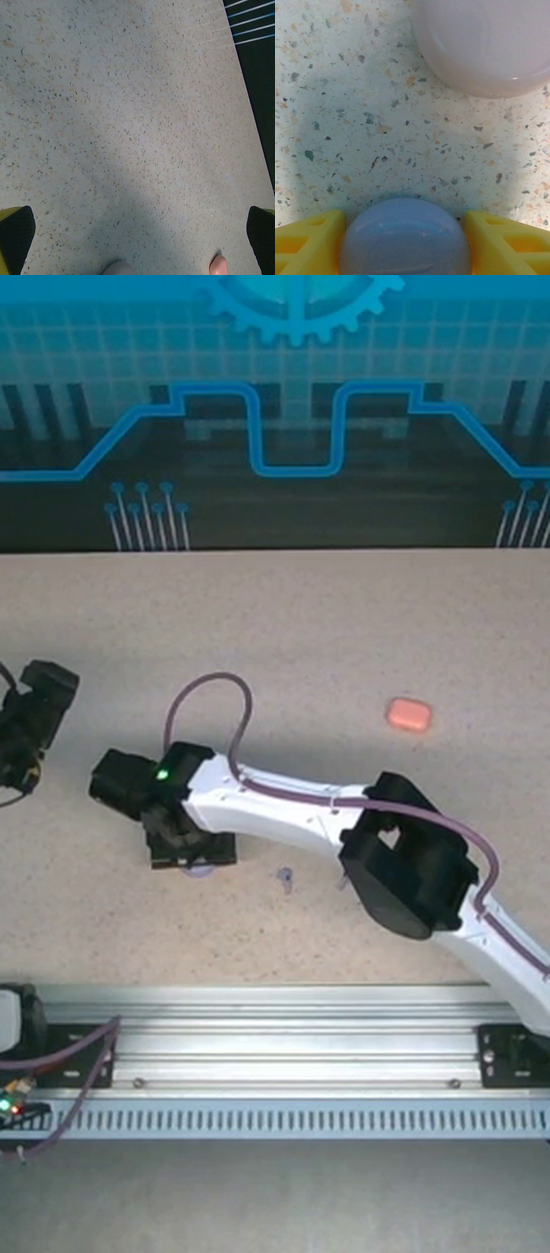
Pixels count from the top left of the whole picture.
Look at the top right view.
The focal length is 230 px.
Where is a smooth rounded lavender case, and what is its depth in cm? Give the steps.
Position in the image: (405, 237)
Edges: (344, 236), (464, 236)
Apparent size = 464 - 344 = 120 px
Real size: about 4.2 cm
Distance from the camera = focal length * real size / apparent size = 230 * 4.2 / 120 = 8.1 cm
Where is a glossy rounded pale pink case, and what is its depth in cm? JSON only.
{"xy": [500, 41], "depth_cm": 5.7}
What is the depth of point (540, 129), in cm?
8.3
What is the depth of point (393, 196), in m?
0.09
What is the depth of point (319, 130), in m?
0.08
